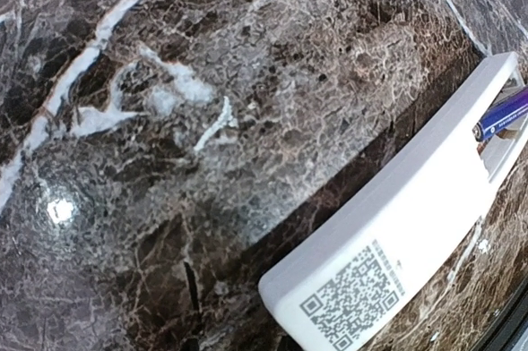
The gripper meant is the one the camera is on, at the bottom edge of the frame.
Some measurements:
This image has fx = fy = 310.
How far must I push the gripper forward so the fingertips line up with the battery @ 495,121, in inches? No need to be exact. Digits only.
1
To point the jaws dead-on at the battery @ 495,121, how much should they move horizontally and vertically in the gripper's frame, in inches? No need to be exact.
right 4 and up 3
